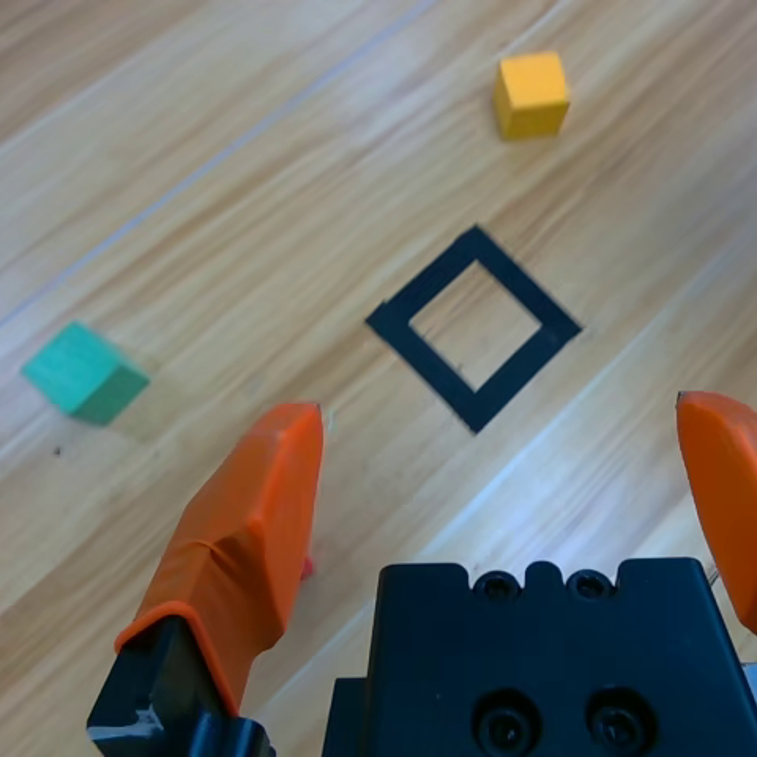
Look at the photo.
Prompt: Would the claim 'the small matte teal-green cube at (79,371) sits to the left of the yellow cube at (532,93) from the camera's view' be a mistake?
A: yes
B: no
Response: B

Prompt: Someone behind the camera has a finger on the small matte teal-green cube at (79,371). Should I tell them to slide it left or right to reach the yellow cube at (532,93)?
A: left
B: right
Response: B

